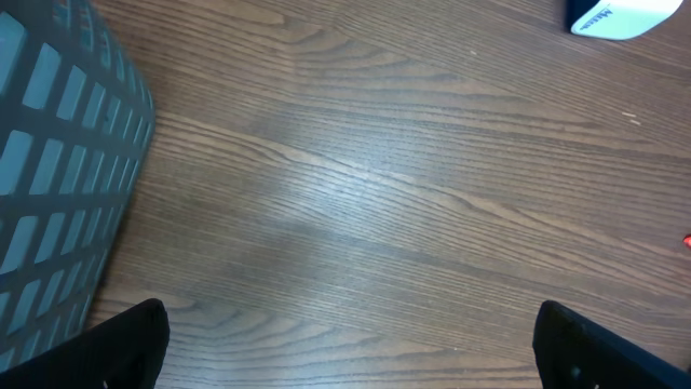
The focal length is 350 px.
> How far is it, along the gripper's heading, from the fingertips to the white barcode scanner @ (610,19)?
I'd say 34.2 centimeters.
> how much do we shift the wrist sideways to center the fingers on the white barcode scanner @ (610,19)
My estimate is 27.9 centimeters to the right.
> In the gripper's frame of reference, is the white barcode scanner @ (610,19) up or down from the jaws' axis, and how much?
The gripper should go 7.7 centimeters up.
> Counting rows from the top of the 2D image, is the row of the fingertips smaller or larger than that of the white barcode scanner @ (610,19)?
The row number is larger for the fingertips.
